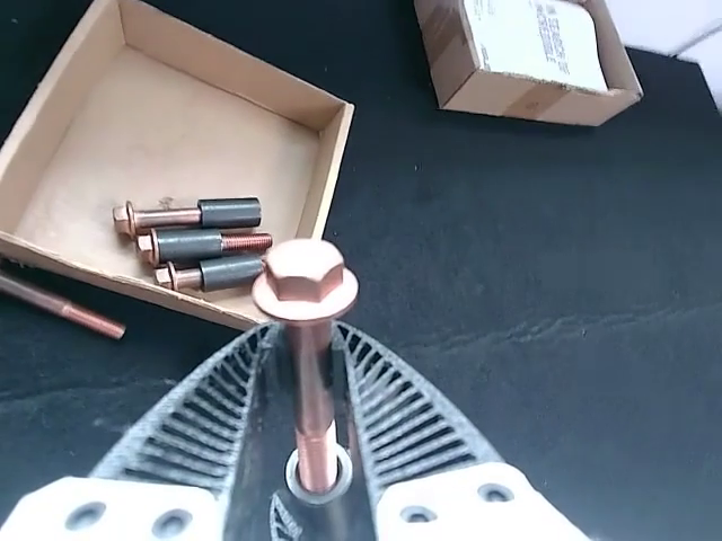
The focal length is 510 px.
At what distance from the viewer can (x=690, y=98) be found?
0.560 meters

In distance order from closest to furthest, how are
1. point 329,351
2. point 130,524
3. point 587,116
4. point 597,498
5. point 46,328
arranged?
point 130,524, point 329,351, point 46,328, point 597,498, point 587,116

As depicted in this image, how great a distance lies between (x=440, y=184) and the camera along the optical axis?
381mm

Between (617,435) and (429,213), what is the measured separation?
0.207 meters

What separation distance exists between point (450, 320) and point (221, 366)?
252 millimetres

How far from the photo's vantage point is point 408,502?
0.078 meters

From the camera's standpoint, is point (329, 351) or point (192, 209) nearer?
point (329, 351)

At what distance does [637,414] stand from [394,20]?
35.9 centimetres

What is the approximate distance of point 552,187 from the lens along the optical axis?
42.6cm

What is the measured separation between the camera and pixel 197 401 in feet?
0.325

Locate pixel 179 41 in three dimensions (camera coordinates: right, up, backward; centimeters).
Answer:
(-10.2, 13.3, -30.7)

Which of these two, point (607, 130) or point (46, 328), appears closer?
point (46, 328)

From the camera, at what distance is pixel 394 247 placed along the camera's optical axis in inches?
13.64

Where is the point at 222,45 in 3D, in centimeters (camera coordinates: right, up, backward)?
(-7.6, 13.0, -30.7)

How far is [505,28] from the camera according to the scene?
408mm

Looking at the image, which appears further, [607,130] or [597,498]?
[607,130]

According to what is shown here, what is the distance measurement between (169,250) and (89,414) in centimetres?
8.8

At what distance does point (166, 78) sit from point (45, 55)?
0.067 metres

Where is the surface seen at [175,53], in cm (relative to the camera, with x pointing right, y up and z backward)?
(-10.6, 12.8, -31.4)

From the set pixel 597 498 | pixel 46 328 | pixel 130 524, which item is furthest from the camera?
pixel 597 498

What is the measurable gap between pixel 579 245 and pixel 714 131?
0.284m

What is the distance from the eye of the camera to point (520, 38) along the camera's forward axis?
16.20 inches

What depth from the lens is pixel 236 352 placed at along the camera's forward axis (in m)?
0.117
